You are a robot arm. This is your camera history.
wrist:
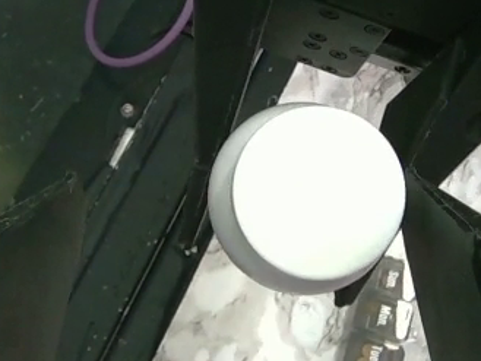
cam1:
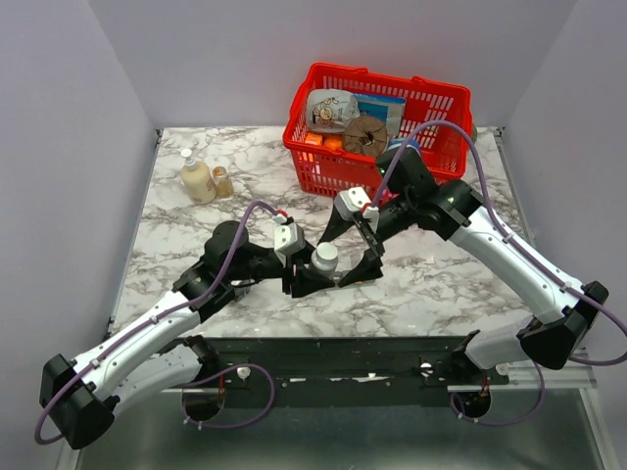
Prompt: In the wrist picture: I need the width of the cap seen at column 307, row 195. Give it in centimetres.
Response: Probably around 4.5cm.

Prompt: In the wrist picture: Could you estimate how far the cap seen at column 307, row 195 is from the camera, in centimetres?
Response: It's about 12.5cm away.

